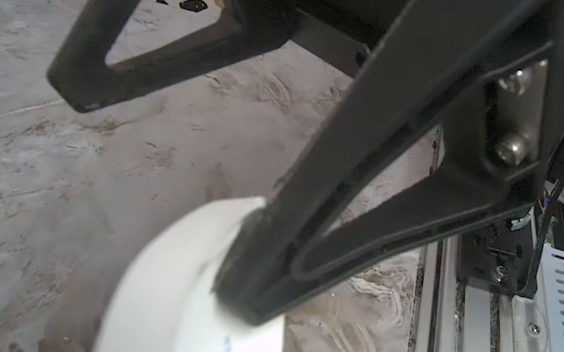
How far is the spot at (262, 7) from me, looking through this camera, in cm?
18.0 centimeters.
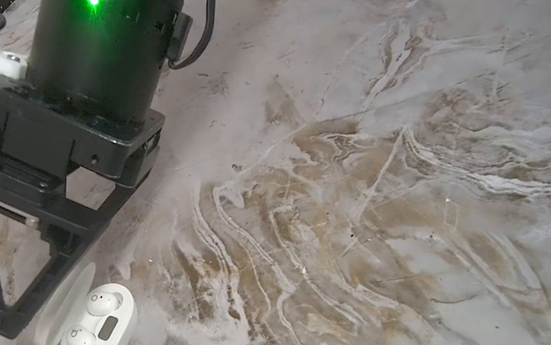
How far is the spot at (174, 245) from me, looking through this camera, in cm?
31.3 centimeters.
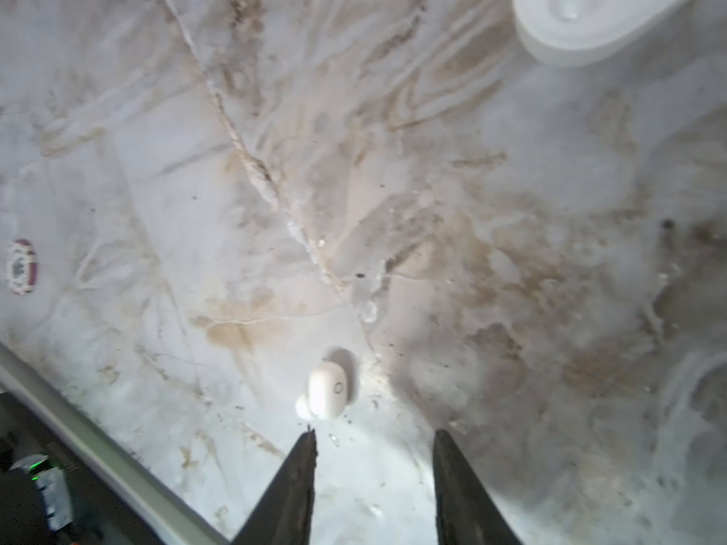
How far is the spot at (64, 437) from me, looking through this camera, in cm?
23.0 centimeters.
